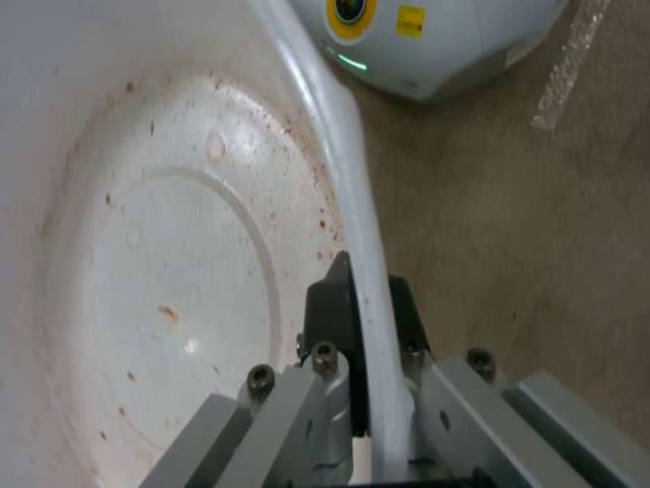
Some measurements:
Which is farther from the spot the photo was taken from, the spot at <562, 336> or the white container located at <149, 257>? Answer: The spot at <562, 336>.
Is the spot at <108, 245> further back in the scene than the spot at <378, 184>? Answer: Nope.
what is distance between the white container located at <149, 257> and the spot at <562, 336> Answer: 78.6 cm.
What is the distance between the camera and the spot at <435, 282>? Answer: 76.7 cm.
Distance from the spot at <435, 282> to the spot at <598, 318>? Answer: 31.6 cm.
